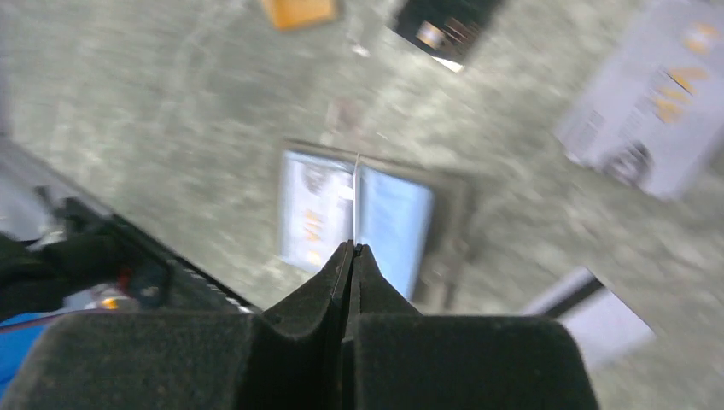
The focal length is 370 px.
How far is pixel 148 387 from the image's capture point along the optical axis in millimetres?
29

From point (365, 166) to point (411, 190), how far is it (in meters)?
0.05

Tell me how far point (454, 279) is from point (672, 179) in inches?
5.55

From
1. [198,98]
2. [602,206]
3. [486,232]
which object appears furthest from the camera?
[198,98]

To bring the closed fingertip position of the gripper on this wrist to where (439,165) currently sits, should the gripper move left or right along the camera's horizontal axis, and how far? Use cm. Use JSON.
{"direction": "right", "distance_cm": 5.4}

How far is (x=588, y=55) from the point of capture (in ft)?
0.67

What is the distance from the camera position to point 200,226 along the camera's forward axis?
380 mm

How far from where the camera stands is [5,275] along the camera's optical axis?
0.33 meters

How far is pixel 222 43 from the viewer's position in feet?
1.03

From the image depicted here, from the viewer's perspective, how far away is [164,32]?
0.34 metres

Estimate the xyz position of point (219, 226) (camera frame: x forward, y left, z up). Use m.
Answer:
(0.367, 0.148, -0.023)

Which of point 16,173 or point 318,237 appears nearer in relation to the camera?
point 318,237

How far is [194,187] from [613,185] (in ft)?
1.16

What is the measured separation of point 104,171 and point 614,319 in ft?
1.71

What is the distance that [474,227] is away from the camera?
0.25m

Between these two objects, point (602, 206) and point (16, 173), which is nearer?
point (602, 206)

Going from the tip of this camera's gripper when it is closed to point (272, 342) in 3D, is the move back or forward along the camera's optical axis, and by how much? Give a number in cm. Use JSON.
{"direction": "back", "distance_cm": 11.0}

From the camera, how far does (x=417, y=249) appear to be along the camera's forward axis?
237 millimetres

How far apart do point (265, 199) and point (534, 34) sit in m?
0.24

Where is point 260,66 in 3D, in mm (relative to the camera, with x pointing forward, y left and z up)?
(303, 89, 112)

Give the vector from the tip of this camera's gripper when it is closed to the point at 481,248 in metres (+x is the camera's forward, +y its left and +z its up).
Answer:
(0.106, -0.083, -0.013)

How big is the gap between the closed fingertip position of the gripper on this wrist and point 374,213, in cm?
12.3

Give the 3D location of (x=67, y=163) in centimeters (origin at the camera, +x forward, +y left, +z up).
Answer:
(46.8, 38.4, 5.1)

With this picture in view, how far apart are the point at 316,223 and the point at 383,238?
2.35 inches

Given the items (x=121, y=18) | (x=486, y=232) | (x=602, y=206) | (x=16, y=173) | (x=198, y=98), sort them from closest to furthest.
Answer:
1. (x=602, y=206)
2. (x=486, y=232)
3. (x=198, y=98)
4. (x=121, y=18)
5. (x=16, y=173)

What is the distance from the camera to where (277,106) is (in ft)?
1.00
